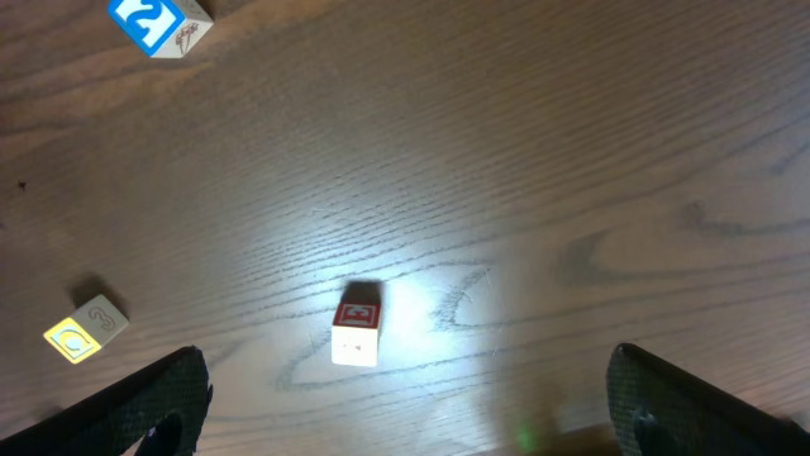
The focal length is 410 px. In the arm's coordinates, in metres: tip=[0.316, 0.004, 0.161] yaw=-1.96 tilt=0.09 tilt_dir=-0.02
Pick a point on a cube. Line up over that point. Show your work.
Cube: at (356, 324)
Where the gripper would land: (412, 188)
Offset right in the picture ~ -0.035 m
Offset up in the picture ~ -0.085 m
Picture right, in the arm's axes = (cos(yaw), sin(yaw)) = (cos(-1.96), sin(-1.96)) = (-0.379, -0.925)
Picture up, in the arm's axes = (-sin(yaw), cos(yaw)) = (0.925, -0.379)
Move = offset right * picture right + offset up * picture up = -0.035 * (-0.379, -0.925) + (-0.085) * (0.925, -0.379) = (-0.065, 0.065) m
New position = tip + move = (0.316, 0.004) + (-0.065, 0.065) = (0.251, 0.069) m
Length of the move = sqrt((-0.065)**2 + 0.065**2) = 0.092 m
Already lined up (within 0.02 m)? 0.092 >= 0.02, so no
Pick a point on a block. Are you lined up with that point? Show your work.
Block: at (85, 331)
Where the gripper would land: (412, 188)
Offset right in the picture ~ -0.220 m
Offset up in the picture ~ -0.096 m
Picture right, in the arm's axes = (cos(yaw), sin(yaw)) = (cos(-1.96), sin(-1.96)) = (-0.379, -0.925)
Picture up, in the arm's axes = (-sin(yaw), cos(yaw)) = (0.925, -0.379)
Move = offset right * picture right + offset up * picture up = -0.220 * (-0.379, -0.925) + (-0.096) * (0.925, -0.379) = (-0.005, 0.240) m
New position = tip + move = (0.316, 0.004) + (-0.005, 0.240) = (0.311, 0.244) m
Length of the move = sqrt((-0.005)**2 + 0.240**2) = 0.240 m
Lined up (within 0.02 m)? 0.240 >= 0.02, so no
